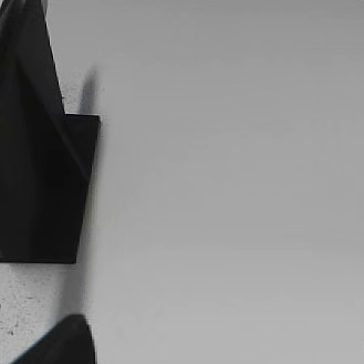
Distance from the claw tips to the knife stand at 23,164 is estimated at 0.296 m.
